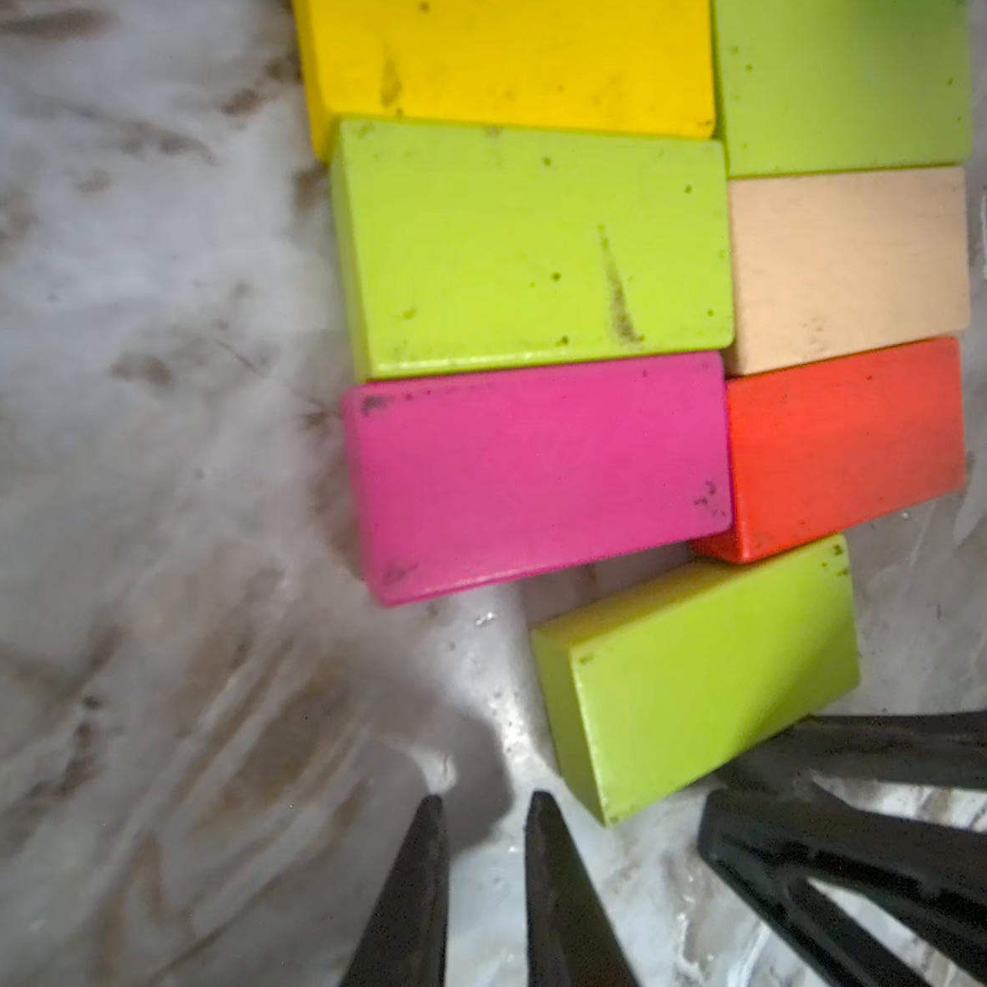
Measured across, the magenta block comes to 1 inch.
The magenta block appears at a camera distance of 3 inches.
